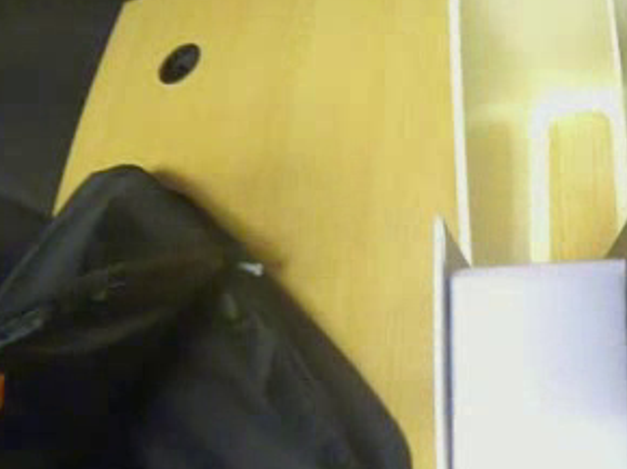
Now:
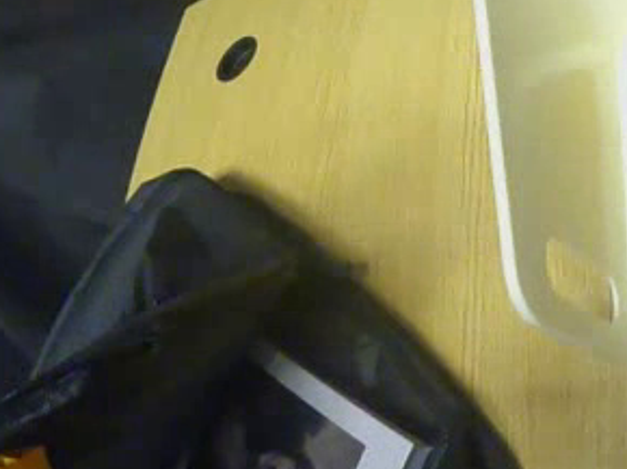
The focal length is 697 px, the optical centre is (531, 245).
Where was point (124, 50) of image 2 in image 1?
[57, 36]
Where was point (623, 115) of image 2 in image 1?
[530, 165]
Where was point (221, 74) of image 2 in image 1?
[163, 76]
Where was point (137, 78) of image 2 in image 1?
[69, 66]
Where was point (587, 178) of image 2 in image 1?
[507, 220]
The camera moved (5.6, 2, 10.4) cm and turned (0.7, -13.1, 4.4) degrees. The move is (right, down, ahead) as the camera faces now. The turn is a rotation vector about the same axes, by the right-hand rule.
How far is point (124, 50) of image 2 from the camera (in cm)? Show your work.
Match in image 1: (57, 36)
Lens distortion: too large to triangulate
Estimated depth ≈ 76.5 cm
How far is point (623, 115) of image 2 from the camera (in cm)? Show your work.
Match in image 1: (530, 165)
Lens distortion: too large to triangulate
Estimated depth ≈ 38.4 cm
